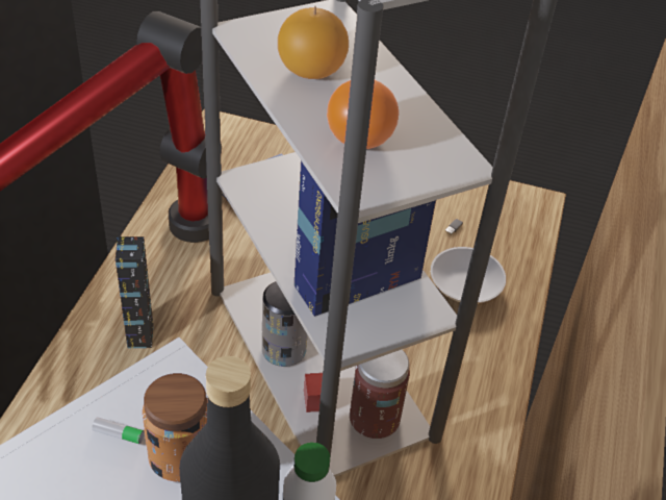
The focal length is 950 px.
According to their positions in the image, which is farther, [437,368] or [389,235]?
[437,368]

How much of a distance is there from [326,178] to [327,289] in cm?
19.4

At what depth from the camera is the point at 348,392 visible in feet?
4.452

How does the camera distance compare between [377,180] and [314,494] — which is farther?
[377,180]

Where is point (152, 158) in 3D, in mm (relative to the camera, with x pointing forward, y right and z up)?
(2924, -554, 279)

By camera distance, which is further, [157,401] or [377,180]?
[377,180]

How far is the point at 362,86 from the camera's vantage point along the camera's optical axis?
795 mm

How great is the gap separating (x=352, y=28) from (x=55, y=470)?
611 millimetres

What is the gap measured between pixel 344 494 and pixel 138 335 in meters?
0.376

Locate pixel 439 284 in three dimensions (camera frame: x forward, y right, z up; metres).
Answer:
(1.506, 0.169, -0.055)

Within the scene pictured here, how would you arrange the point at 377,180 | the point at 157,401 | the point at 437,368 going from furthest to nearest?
the point at 437,368 > the point at 377,180 > the point at 157,401

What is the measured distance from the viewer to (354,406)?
1.281 meters

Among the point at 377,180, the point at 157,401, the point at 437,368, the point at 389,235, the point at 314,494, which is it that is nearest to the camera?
the point at 314,494

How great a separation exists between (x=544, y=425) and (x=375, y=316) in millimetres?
753

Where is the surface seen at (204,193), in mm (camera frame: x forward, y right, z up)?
(1509, -204, 90)

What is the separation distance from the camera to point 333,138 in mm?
1007

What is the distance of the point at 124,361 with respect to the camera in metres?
1.377

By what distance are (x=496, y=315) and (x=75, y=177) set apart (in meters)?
0.935

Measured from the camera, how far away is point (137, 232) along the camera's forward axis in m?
1.562

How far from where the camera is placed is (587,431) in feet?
4.085

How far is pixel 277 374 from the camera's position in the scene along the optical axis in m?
1.371

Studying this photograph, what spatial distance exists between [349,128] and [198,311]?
0.689 meters

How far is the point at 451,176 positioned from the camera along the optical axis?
3.200 ft
